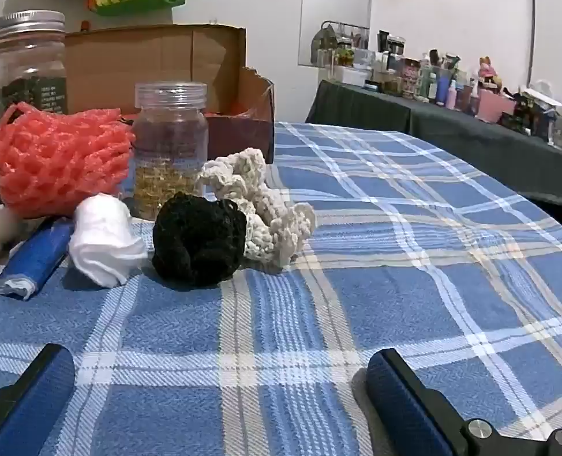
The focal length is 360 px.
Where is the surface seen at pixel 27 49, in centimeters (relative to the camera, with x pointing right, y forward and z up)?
(-13.0, 13.9, 10.1)

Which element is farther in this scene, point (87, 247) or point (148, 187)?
point (148, 187)

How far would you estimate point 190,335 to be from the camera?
11.9 cm

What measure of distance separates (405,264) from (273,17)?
1314 mm

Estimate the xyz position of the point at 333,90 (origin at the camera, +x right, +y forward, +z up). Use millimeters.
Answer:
(201, 1217, 493)

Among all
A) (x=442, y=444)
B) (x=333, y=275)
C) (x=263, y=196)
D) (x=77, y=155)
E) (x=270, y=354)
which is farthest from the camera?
(x=263, y=196)

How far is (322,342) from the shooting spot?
125 mm

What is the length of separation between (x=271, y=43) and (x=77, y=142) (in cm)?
129.9

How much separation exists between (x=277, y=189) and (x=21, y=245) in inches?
6.66

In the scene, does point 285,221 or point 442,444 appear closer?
point 442,444

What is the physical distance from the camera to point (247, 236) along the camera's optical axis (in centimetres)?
15.7

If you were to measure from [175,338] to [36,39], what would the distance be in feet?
0.568

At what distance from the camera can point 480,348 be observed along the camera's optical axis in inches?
5.11

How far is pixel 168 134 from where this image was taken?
6.95 inches

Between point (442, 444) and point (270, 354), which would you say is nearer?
point (442, 444)

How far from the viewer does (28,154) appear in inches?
4.72

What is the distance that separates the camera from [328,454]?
3.28 inches

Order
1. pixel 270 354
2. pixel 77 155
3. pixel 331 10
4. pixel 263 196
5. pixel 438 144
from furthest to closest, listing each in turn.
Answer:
pixel 331 10 → pixel 438 144 → pixel 263 196 → pixel 77 155 → pixel 270 354

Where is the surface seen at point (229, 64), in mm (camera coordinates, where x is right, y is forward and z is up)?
(-68, 490, 246)

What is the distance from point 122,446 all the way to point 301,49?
1431 millimetres

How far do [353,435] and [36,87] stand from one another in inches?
8.58

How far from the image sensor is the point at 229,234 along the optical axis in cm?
14.4

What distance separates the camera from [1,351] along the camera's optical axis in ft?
0.302
